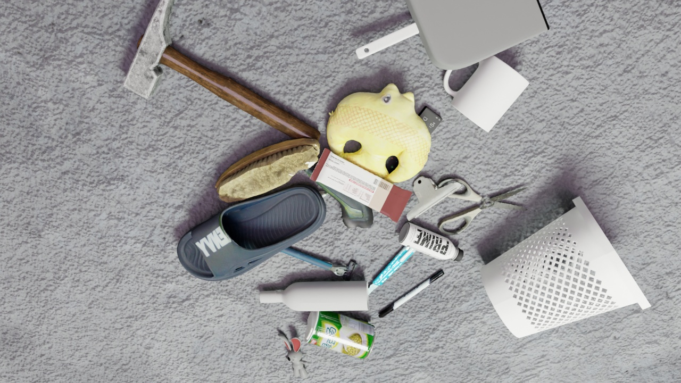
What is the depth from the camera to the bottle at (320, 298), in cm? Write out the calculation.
Opposite edges: (259, 297), (368, 295)
Physical size across the line of sight ≈ 19.7 cm
Size in the image = sqrt((368 - 259)^2 + (297 - 295)^2) = 109 px
Focal length ≈ 490 px
Distance from the camera = focal length * physical size / size in the image = 490 * 19.7 / 109 = 88.6 cm
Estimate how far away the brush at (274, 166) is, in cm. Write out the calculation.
Opposite edges: (216, 191), (319, 145)
Physical size across the line of sight ≈ 18.1 cm
Size in the image = sqrt((319 - 216)^2 + (191 - 145)^2) = 113 px
Distance from the camera = focal length * physical size / size in the image = 490 * 18.1 / 113 = 78.5 cm
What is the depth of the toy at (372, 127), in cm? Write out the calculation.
Opposite edges: (326, 134), (430, 134)
Physical size across the line of sight ≈ 16.2 cm
Size in the image = 430 - 326 = 104 px
Distance from the camera = focal length * physical size / size in the image = 490 * 16.2 / 104 = 76.3 cm
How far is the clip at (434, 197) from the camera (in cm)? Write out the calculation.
Opposite edges: (406, 219), (461, 183)
Physical size across the line of sight ≈ 10.9 cm
Size in the image = sqrt((461 - 406)^2 + (219 - 183)^2) = 66 px
Distance from the camera = focal length * physical size / size in the image = 490 * 10.9 / 66 = 80.9 cm
